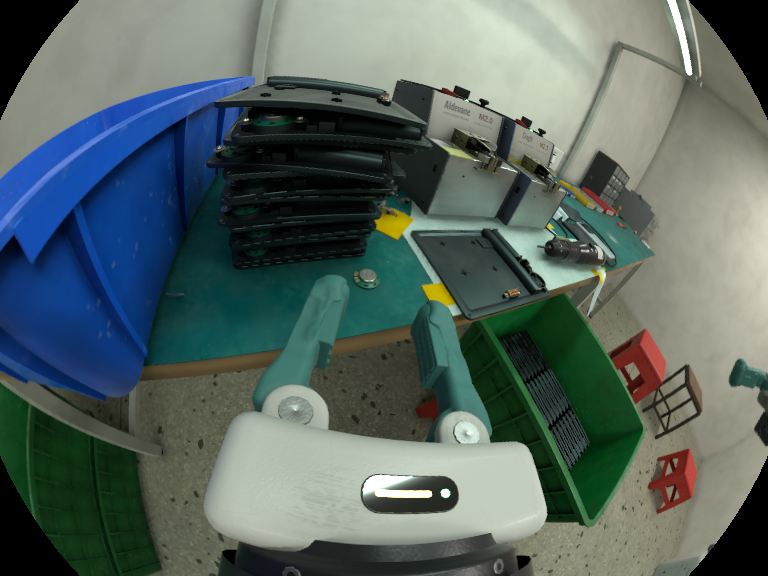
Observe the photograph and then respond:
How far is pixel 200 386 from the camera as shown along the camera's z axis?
0.709 meters

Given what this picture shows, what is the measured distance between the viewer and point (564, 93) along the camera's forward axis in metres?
0.672

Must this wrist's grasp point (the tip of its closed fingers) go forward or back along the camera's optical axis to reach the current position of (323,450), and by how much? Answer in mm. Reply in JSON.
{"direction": "back", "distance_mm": 84}

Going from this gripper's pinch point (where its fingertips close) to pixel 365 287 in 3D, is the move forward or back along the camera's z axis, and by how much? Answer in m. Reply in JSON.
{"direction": "forward", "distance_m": 0.079}

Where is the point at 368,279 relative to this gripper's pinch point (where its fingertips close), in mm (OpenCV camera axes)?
(-11, -17, 80)

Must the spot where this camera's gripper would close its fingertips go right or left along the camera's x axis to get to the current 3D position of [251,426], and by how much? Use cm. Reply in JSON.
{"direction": "left", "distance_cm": 2.3}

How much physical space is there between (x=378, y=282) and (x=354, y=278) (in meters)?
0.020

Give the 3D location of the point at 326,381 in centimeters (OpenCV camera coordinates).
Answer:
(-21.2, 34.4, 87.1)

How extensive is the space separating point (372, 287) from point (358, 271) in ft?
0.064

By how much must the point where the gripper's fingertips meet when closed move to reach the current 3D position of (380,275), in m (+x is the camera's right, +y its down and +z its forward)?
(-0.002, -0.021, 0.095)

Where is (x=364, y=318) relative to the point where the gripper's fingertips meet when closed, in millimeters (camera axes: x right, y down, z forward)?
(-13, 12, 61)

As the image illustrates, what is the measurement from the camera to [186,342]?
0.133 m

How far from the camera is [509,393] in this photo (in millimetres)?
436

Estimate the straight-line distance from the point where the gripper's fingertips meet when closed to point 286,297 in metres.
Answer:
0.092

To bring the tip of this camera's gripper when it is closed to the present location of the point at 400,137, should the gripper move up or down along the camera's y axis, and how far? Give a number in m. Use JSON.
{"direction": "up", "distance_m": 0.103}

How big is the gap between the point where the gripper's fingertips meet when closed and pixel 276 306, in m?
0.092

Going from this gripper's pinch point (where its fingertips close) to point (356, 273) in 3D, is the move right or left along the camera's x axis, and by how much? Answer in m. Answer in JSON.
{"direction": "left", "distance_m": 0.021}

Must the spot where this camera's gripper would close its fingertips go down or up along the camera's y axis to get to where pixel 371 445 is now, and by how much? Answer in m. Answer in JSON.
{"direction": "down", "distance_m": 0.021}

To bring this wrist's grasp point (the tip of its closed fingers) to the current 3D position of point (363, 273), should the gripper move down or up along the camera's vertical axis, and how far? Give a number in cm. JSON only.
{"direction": "up", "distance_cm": 2.2}

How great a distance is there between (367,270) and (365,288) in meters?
0.017
